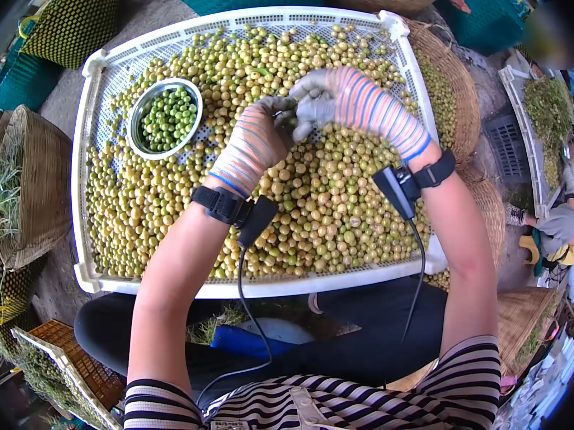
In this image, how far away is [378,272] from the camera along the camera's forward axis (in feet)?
1.233

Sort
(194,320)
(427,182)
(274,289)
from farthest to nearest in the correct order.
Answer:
(194,320), (274,289), (427,182)

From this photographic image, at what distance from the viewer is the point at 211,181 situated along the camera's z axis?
9.69 inches

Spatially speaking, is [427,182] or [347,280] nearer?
[427,182]

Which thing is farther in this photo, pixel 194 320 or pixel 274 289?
pixel 194 320

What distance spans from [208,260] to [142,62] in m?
0.505

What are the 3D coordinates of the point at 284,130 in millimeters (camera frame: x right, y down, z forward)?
(-3, -124, 308)

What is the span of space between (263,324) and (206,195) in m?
0.415

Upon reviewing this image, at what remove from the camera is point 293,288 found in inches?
13.99

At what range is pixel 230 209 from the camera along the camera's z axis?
0.245 m

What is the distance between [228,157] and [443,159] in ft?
0.828

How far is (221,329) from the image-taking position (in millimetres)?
489

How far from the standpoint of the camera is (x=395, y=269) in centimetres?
38.0

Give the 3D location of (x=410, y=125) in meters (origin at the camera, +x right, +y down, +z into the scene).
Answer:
(0.132, -0.094, 0.194)

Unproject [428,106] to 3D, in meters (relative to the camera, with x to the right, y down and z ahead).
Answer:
(0.300, -0.227, 0.355)

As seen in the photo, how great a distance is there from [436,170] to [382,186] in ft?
0.227

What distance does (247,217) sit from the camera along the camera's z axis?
27.1cm

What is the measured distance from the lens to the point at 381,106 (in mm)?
193

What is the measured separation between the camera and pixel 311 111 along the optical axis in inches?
9.45

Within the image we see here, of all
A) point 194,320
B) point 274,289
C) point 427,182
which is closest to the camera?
point 427,182

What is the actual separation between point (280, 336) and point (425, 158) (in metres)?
0.518

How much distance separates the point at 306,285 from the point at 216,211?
202 mm

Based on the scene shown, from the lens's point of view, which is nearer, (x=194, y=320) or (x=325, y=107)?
(x=325, y=107)
